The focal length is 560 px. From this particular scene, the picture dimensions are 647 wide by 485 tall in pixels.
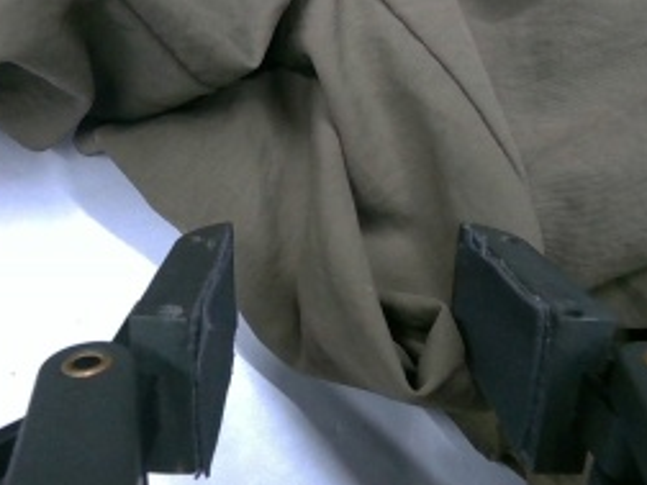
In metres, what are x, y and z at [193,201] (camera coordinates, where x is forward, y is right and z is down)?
(0.120, -0.028, -0.009)

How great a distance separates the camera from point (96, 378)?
64 mm

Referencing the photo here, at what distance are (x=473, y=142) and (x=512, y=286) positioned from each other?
35mm

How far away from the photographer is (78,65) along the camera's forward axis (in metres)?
0.120

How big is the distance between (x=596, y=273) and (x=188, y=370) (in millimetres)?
78

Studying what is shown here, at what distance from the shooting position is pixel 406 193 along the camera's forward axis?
0.370 ft

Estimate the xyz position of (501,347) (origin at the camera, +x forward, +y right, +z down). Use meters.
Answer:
(0.081, 0.025, 0.015)

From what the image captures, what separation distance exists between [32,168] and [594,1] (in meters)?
0.128

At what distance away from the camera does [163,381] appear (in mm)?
70

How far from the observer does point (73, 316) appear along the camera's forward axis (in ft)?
0.401

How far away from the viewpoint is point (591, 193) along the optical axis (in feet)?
0.356

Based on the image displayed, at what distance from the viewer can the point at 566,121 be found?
4.70 inches

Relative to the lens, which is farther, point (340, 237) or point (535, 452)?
point (340, 237)

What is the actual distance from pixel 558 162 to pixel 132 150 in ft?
0.302

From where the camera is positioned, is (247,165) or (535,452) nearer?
(535,452)

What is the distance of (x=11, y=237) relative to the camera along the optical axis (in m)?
0.128

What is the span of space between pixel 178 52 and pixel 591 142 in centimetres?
9.0

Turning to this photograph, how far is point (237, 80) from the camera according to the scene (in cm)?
14.0

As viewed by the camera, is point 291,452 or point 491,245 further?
point 291,452

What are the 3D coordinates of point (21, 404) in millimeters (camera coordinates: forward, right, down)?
(114, -63, 34)

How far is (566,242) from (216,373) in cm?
7.1
